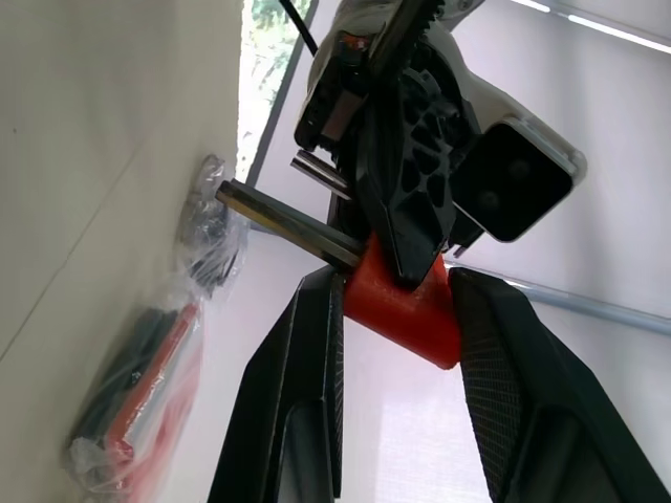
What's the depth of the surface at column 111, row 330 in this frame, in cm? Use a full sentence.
The surface at column 111, row 330 sits 39 cm from the camera.
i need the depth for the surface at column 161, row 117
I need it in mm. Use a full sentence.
The depth of the surface at column 161, row 117 is 388 mm.
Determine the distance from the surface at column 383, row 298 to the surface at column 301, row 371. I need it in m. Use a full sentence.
The estimated distance from the surface at column 301, row 371 to the surface at column 383, row 298 is 0.03 m.
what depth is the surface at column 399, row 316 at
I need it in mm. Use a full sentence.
Looking through the camera, the surface at column 399, row 316 is about 93 mm away.
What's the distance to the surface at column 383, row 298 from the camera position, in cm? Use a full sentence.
Looking through the camera, the surface at column 383, row 298 is about 9 cm away.
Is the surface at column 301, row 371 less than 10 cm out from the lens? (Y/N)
Y.
